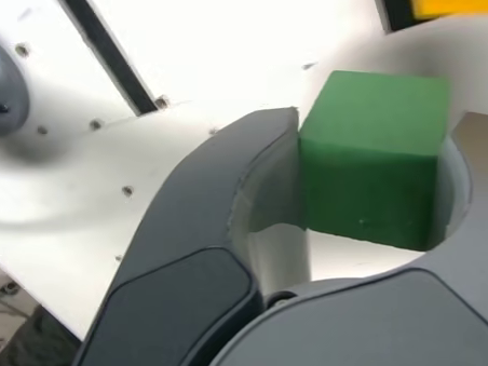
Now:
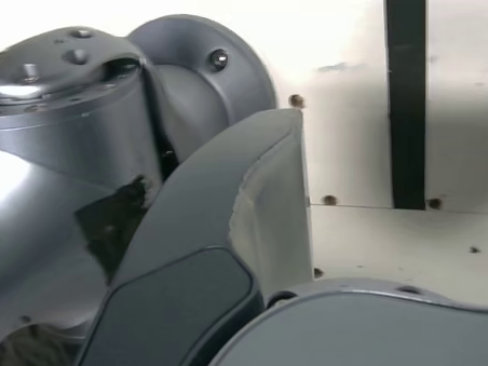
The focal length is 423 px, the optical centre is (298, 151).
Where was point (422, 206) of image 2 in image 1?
[154, 107]
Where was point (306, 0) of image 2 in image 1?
out of view
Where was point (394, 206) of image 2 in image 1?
[137, 114]
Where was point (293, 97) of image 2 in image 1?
[17, 48]
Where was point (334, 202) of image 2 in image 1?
[98, 125]
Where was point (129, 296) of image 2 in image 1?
on the gripper
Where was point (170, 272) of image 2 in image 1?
on the gripper
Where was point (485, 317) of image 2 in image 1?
on the gripper
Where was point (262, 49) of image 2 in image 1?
out of view
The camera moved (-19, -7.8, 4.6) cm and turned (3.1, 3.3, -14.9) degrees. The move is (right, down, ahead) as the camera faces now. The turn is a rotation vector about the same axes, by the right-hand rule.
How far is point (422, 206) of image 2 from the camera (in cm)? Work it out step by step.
Match in image 1: (154, 107)
Lens distortion: small
Without the rotation = (154, 107) rotated by (-3.1, -3.3, 14.9) degrees = (141, 90)
Shift in x = 141 − 422 = -281 px
Pixels from centre = 141 − 298 = -157 px
Depth = (focal length × move right − pixels from centre × move ahead) / shift = (423 × (-19) − (-157) × 4.6) / (-281) = (-8037 − (-722.2)) / (-281) = -7314.8 / (-281) = 26.0 cm
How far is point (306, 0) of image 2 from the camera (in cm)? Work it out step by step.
Match in image 1: out of view, so can't triangulate
Depth by eye ≈ 21.6 cm
